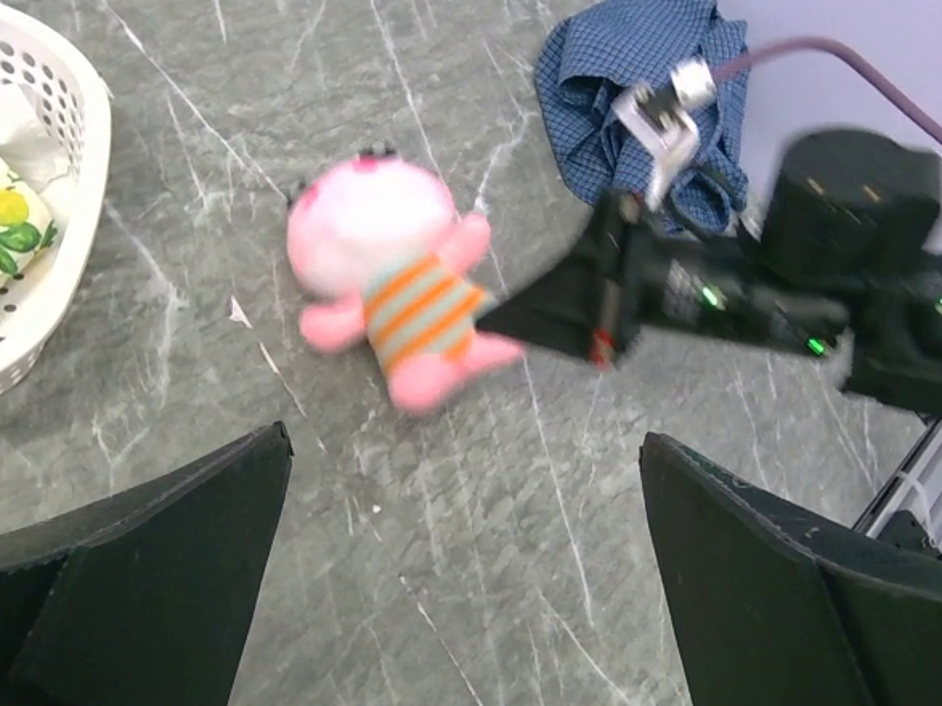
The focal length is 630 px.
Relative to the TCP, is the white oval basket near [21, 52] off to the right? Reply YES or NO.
NO.

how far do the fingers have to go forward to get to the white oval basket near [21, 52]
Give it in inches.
10.8

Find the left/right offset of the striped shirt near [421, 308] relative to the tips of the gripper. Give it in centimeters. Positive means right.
-3.9

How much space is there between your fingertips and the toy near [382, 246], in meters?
0.271

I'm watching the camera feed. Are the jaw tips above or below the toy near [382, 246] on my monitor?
Below.

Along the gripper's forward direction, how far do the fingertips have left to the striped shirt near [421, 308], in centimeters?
20.0

